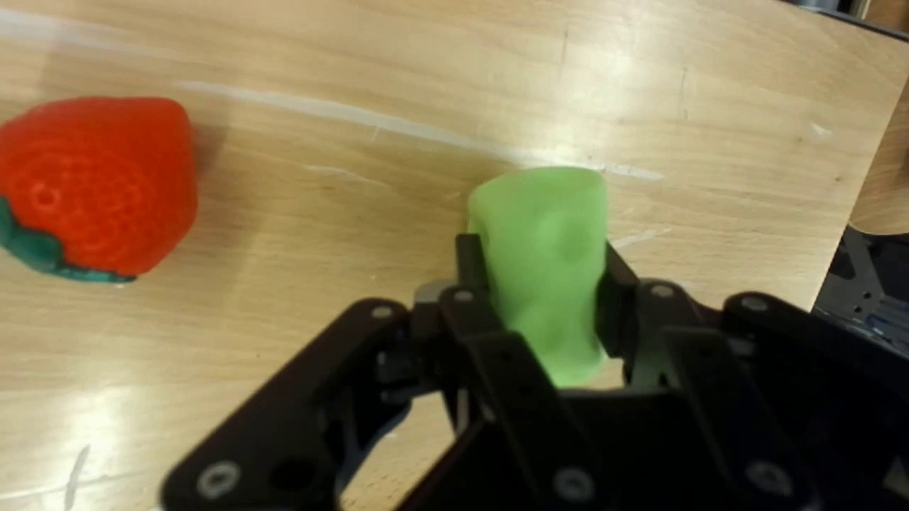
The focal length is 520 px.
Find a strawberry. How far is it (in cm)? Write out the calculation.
Location: (107, 178)
Opposite edges: (99, 96), (99, 282)
Apparent size = 282 - 96 = 186 px
Real size ≈ 4.5 cm
Distance from the camera = focal length · real size / apparent size = 520 · 4.5 / 186 = 12.6 cm
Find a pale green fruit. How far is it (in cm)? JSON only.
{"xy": [545, 221], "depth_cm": 14.1}
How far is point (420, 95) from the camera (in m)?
0.17
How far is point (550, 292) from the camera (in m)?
0.14
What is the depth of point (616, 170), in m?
0.20
